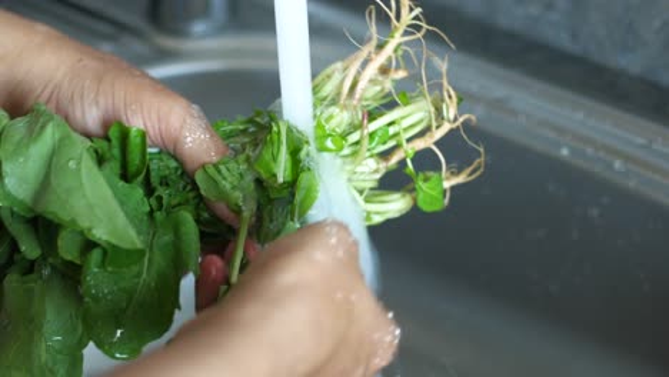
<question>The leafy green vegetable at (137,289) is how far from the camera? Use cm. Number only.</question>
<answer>72.5</answer>
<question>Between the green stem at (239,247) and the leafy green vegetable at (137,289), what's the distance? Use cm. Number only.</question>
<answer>5.6</answer>
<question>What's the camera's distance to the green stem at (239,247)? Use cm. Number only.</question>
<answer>73.6</answer>
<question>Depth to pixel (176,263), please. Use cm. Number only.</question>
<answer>73.8</answer>
